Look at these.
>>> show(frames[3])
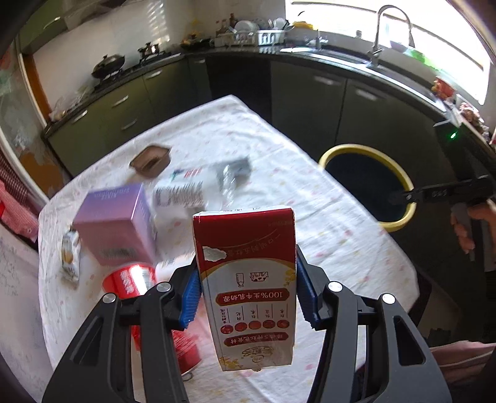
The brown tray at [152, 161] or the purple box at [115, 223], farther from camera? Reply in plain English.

Of the brown tray at [152, 161] and the purple box at [115, 223], the one farther from the camera is the brown tray.

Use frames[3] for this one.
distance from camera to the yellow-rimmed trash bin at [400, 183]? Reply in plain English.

Looking through the camera, the yellow-rimmed trash bin at [400, 183] is about 331mm away.

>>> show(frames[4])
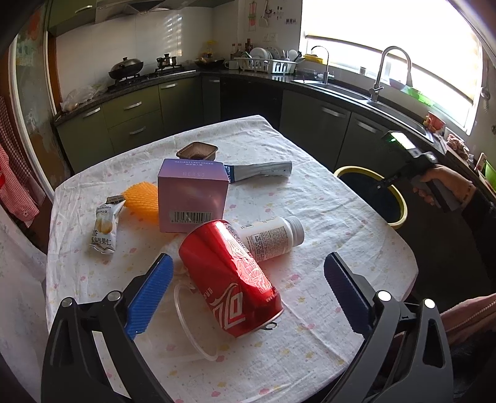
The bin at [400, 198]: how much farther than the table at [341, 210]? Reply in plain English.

The camera's distance to the bin at [400, 198] is greater than its distance to the table at [341, 210] by 101mm.

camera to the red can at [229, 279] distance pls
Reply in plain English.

From the lens, the red can at [229, 279] is about 147mm away.

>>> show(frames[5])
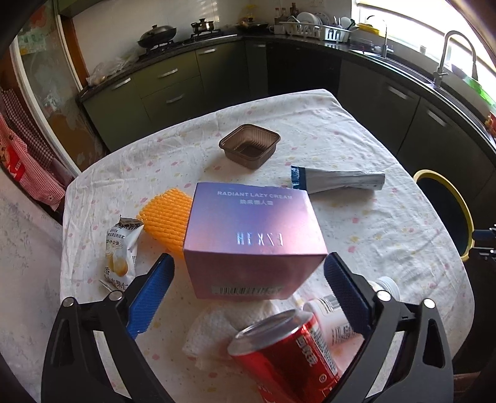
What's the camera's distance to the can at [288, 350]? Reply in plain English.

The can at [288, 350] appears at a camera distance of 79mm.

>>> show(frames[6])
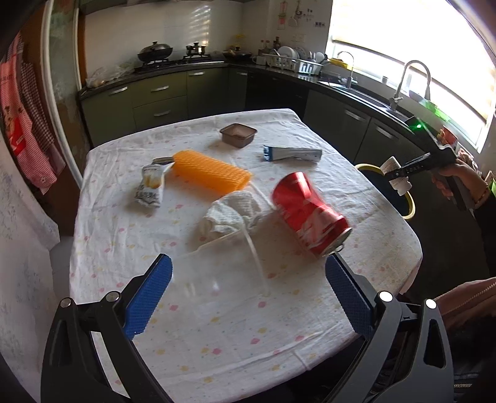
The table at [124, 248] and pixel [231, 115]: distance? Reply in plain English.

The table at [124, 248] and pixel [231, 115] are 418mm apart.

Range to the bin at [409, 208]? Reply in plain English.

Along the camera's viewing axis, the bin at [409, 208] is 404mm out.

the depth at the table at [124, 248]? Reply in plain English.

The depth of the table at [124, 248] is 217mm.

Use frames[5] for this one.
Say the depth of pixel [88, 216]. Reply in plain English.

The distance from the camera to pixel [88, 216] comes out to 239mm.

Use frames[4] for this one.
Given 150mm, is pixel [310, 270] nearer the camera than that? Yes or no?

no

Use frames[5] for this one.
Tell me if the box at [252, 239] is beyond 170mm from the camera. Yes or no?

no

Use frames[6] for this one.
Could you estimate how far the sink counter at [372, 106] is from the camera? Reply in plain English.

Seen from the camera, the sink counter at [372, 106] lies at a depth of 687mm.

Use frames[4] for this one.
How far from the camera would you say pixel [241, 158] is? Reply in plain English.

Seen from the camera, pixel [241, 158] lies at a depth of 399mm.

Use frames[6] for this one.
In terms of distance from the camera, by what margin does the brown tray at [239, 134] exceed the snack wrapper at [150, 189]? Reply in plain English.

The depth of the brown tray at [239, 134] exceeds that of the snack wrapper at [150, 189] by 138mm.

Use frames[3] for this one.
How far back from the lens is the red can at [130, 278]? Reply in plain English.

Along the camera's viewing axis, the red can at [130, 278] is 132mm out.

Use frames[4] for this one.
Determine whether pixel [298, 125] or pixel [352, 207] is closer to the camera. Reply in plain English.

The nearer to the camera, of pixel [298, 125] and pixel [352, 207], is pixel [352, 207].

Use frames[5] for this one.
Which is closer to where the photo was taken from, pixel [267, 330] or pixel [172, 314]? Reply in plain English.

Looking at pixel [267, 330] and pixel [172, 314], the camera sits closer to pixel [267, 330].

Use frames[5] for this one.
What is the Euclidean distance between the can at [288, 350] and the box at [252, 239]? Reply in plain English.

In the real scene, the can at [288, 350] and the box at [252, 239] are separated by 67mm, point to point.

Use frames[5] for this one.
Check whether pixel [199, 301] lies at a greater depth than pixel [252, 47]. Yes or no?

no

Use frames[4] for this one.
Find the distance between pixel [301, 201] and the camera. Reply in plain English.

The depth at pixel [301, 201] is 313mm.

